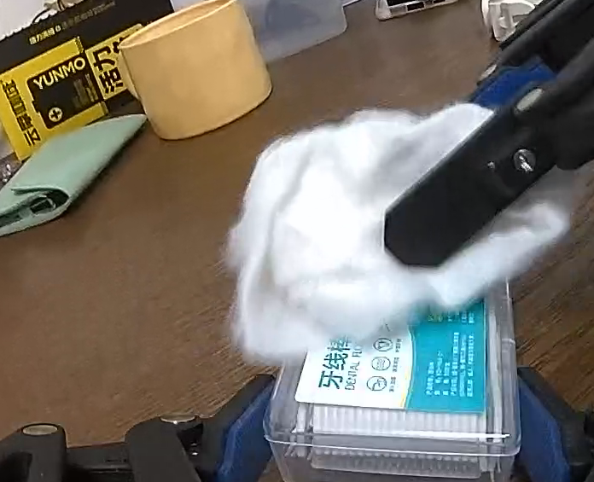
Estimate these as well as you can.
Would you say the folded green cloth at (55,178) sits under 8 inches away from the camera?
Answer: no
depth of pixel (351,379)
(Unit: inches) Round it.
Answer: 5 inches
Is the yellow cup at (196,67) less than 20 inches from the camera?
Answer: yes
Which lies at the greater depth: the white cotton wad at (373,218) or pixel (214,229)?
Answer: pixel (214,229)
